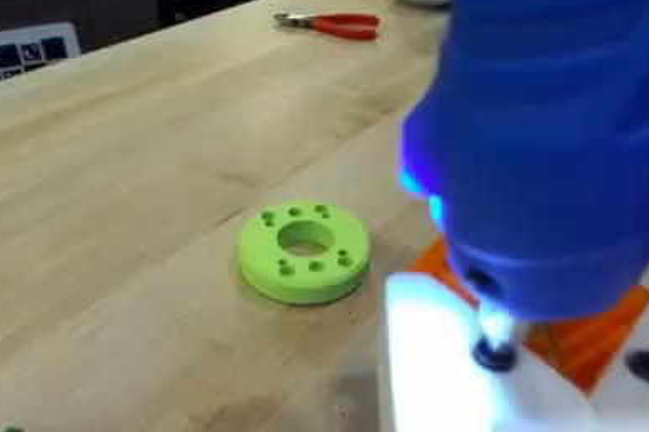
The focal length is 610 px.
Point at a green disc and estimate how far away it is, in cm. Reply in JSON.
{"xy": [304, 239], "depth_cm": 42.5}
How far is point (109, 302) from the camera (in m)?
0.375
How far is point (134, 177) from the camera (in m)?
0.481
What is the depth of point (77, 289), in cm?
38.2
